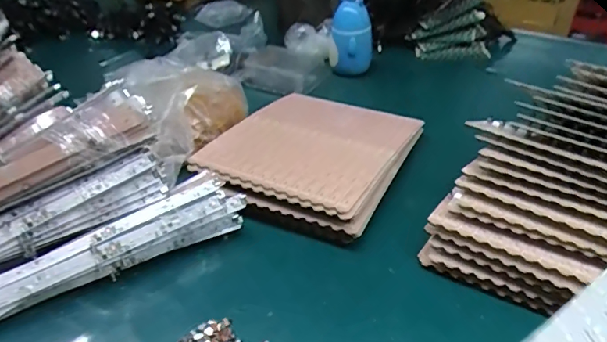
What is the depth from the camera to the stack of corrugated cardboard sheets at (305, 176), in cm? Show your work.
Edge pixels: (192, 154), (366, 226)
Physical size parallel to the image plane ≈ 27.7 cm
Size in pixels = √((366 - 192)² + (226 - 154)²) = 188 px
Focal length ≈ 470 px
Distance from the camera = focal length × physical size / size in pixels = 470 × 27.7 / 188 = 69.2 cm
